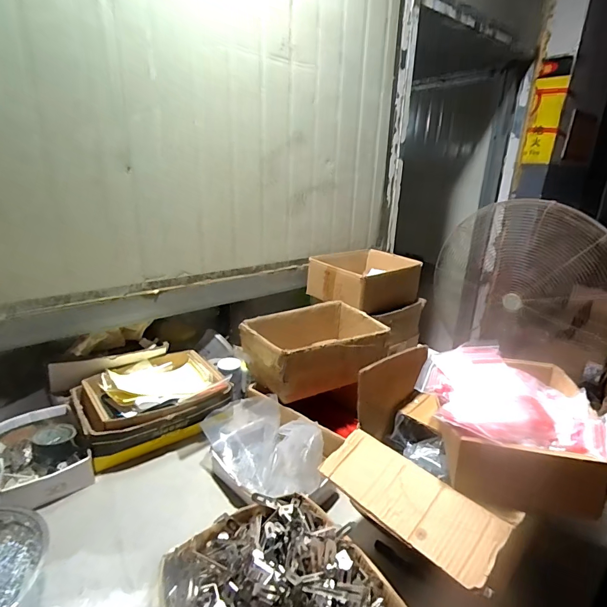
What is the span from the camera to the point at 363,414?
0.748 metres

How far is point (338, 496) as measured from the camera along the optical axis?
0.814 meters

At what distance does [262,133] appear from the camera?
1.099 meters

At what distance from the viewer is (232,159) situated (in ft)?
3.470

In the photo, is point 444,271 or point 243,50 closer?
point 243,50

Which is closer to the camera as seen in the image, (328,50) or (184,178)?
(184,178)

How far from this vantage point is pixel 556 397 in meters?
0.677

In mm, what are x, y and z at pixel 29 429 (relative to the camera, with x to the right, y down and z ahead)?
(-616, 283, 874)

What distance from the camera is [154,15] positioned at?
34.10 inches

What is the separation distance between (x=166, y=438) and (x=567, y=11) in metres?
2.426

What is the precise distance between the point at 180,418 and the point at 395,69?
131.8cm

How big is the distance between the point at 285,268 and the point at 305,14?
725 mm

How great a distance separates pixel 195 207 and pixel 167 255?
151 millimetres

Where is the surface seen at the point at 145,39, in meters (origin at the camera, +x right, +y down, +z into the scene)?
(-0.349, -0.582, 0.858)

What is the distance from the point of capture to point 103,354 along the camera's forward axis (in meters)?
1.026

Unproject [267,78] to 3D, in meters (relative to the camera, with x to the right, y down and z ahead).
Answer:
(-0.099, -0.620, 1.075)

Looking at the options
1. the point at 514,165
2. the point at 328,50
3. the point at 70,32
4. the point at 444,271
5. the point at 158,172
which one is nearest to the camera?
the point at 70,32

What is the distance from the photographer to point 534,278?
149.4 cm

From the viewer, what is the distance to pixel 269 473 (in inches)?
30.60

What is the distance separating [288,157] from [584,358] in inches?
78.83

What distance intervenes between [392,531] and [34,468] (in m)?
0.739

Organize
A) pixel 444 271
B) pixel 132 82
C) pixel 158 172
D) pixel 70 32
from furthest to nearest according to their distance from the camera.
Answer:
pixel 444 271, pixel 158 172, pixel 132 82, pixel 70 32

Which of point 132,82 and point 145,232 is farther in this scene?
point 145,232
